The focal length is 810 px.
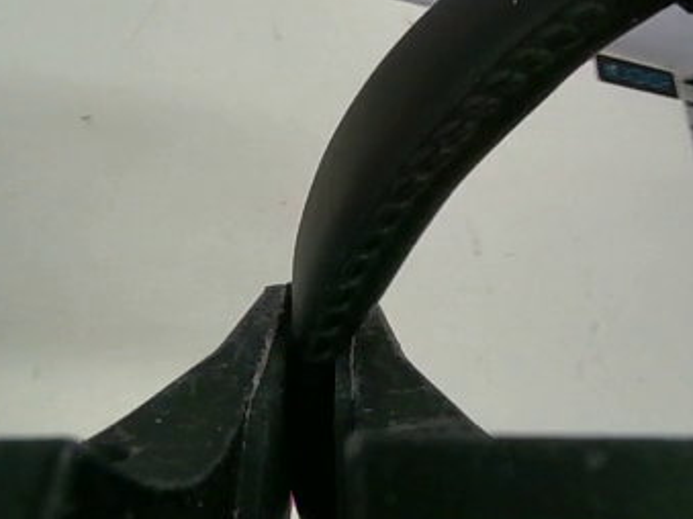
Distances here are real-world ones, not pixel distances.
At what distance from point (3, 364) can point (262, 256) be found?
0.187m

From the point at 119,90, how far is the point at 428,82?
1.715 ft

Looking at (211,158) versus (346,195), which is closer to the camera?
(346,195)

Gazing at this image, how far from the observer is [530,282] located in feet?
2.209

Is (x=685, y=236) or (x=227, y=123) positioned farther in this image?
(x=685, y=236)

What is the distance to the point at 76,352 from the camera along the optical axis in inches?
20.14

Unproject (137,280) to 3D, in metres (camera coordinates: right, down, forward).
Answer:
(-0.140, 0.014, 0.541)

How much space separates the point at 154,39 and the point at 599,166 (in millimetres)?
419

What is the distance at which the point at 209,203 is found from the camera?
1.901ft

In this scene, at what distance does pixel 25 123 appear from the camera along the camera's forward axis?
1.783ft

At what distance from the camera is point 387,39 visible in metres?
0.696

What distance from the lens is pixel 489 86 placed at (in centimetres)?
9.1

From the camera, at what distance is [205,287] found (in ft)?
1.835

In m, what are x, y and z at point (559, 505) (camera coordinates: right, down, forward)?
(0.008, 0.010, 0.032)

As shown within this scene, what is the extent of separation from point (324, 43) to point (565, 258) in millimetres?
277

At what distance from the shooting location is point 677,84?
84.4cm

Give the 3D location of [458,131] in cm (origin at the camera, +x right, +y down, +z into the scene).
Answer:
(1.3, -1.5, 9.3)

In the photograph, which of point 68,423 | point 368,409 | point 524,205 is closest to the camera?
point 368,409

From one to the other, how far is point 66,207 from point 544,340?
0.384 metres

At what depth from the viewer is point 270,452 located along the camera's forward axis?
3.63 inches

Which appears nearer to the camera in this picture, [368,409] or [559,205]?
[368,409]

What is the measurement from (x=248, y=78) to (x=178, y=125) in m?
0.073

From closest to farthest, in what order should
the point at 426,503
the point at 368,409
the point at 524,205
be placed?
the point at 426,503 < the point at 368,409 < the point at 524,205
